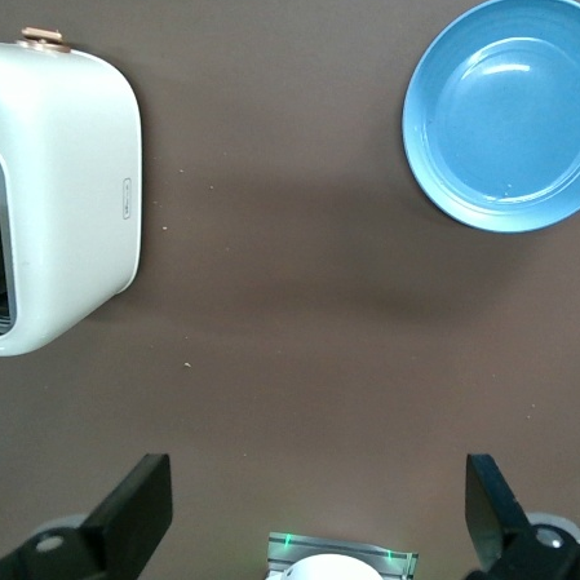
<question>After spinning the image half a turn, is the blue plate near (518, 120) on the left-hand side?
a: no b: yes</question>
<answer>b: yes</answer>
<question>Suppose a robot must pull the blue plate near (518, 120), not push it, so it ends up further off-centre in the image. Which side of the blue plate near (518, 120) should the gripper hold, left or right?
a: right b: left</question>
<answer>a: right</answer>
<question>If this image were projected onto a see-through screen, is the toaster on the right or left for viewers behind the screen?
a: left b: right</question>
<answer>b: right</answer>
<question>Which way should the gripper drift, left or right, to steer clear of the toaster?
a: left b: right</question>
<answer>b: right</answer>
